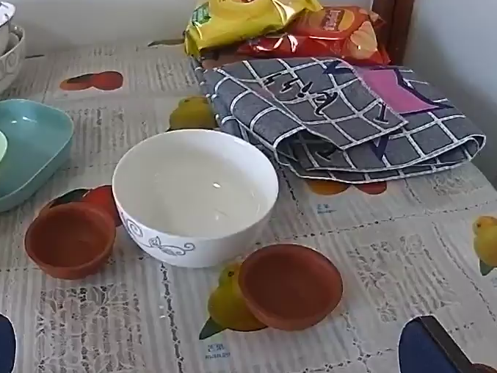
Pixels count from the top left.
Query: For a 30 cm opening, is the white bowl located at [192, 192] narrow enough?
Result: Yes.
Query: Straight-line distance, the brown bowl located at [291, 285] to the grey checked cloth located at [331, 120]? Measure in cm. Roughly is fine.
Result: About 21 cm.
